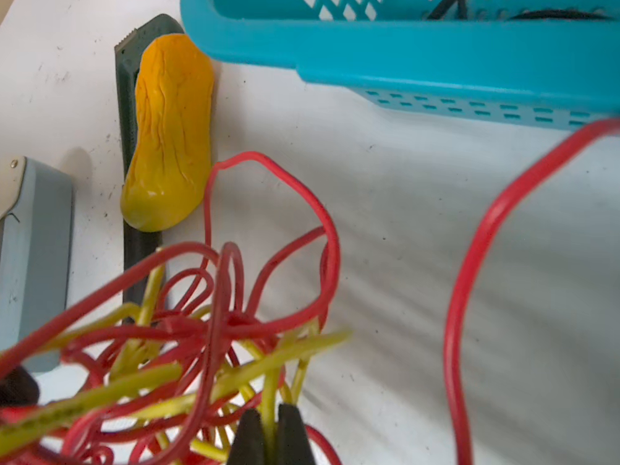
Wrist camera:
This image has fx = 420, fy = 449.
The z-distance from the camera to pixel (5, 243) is 274 mm.
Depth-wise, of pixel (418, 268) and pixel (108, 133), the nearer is pixel (418, 268).
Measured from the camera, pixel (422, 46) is 95 mm away.
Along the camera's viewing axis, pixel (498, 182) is 184 mm out.
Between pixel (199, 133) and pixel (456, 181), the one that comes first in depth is pixel (456, 181).
